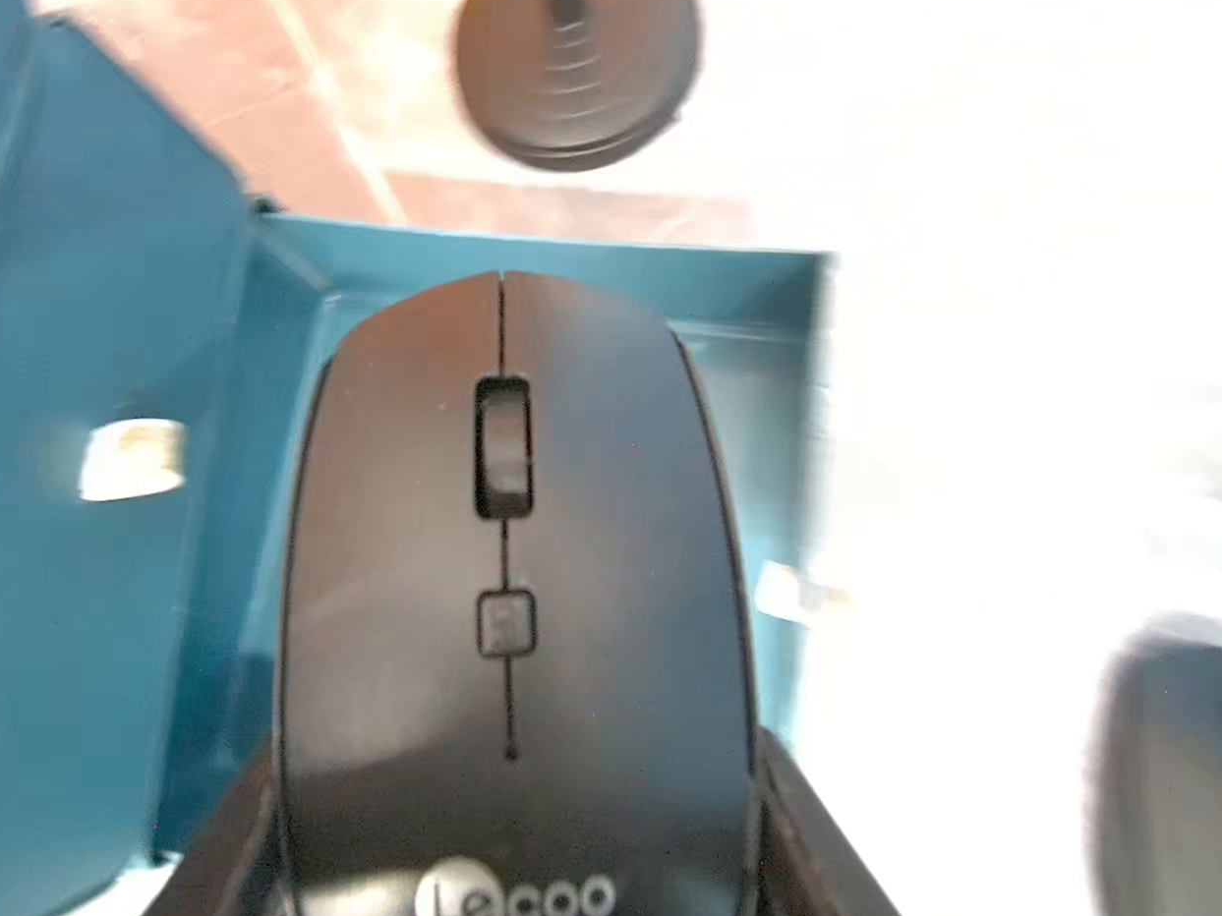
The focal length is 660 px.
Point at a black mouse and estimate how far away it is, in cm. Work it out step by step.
Location: (516, 690)
Opposite edges: (282, 632), (747, 632)
Span in pixels = 747 - 282 = 465 px
Actual span ≈ 5.3 cm
Depth = focal length * actual span / span in pixels = 660 * 5.3 / 465 = 7.5 cm
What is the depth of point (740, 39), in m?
0.291
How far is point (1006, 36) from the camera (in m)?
0.270
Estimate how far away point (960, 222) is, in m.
0.254
